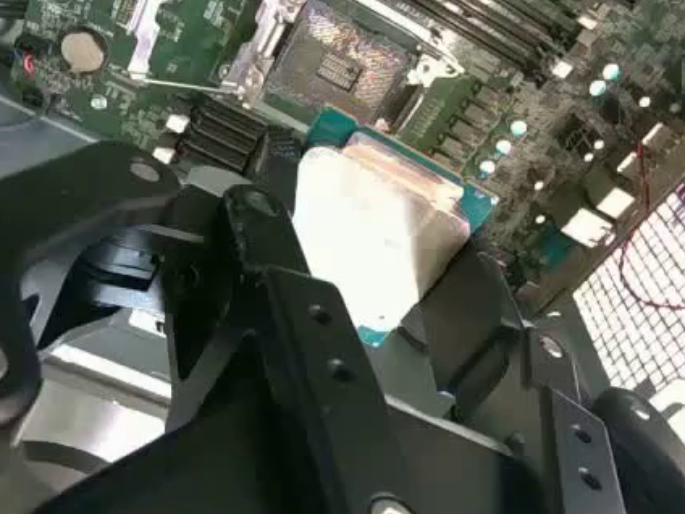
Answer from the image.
Prompt: camera to the surface at 57,2 distance pls
A rough figure will do.
Response: Measured from the camera, the surface at 57,2 is 29 centimeters away.

Prompt: Can you tell how far the surface at 553,385 is from the camera? A rough figure will do.
Response: Seen from the camera, the surface at 553,385 lies at a depth of 11 centimeters.

Prompt: Which object, the surface at 151,147 or the surface at 428,235, has more distance to the camera?
Response: Comparing how far the surface at 151,147 and the surface at 428,235 are from the camera, the farther is the surface at 151,147.

Prompt: In this picture, how far from the camera is the surface at 247,345? A rough figure will do.
Response: The surface at 247,345 sits 9 centimeters from the camera.

Prompt: camera to the surface at 260,235 longer than camera to the surface at 20,240?
Response: yep

